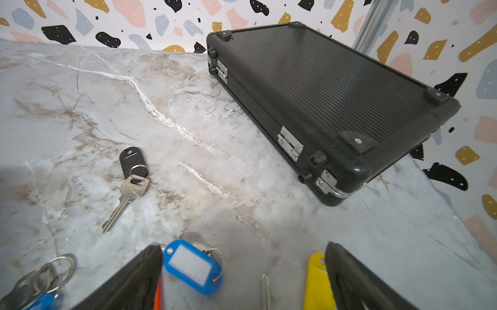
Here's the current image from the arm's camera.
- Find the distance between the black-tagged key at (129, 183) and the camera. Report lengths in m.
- 0.176 m
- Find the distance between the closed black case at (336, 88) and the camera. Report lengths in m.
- 0.199 m
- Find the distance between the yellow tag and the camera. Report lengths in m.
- 0.137 m
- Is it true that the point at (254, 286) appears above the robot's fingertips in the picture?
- No
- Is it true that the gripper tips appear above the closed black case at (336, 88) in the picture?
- No
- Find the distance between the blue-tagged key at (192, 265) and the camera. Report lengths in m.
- 0.130 m
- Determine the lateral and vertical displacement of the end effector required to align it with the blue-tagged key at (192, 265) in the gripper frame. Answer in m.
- Left: 0.040 m; down: 0.039 m
